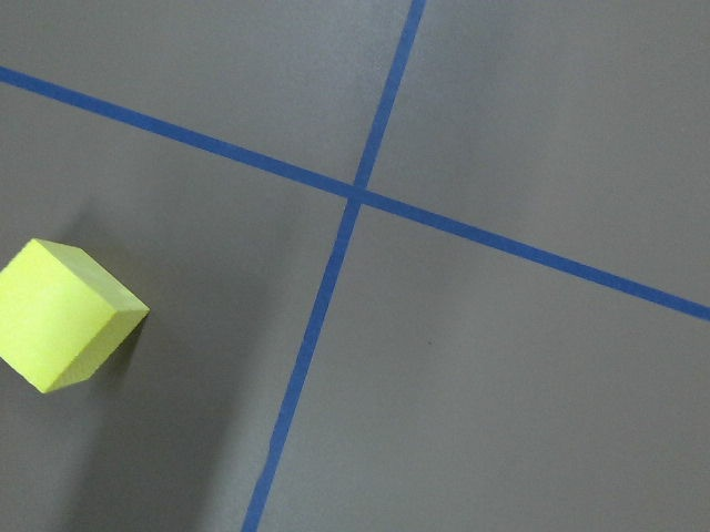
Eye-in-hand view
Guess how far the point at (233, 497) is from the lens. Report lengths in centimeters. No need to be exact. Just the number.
35

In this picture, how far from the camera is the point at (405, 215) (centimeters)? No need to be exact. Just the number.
37

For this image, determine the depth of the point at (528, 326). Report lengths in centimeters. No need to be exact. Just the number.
37

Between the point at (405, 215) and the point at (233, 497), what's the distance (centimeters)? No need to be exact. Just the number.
23

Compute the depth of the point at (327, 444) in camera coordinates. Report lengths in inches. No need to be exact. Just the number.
14

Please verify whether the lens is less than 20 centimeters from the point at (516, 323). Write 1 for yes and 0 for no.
0

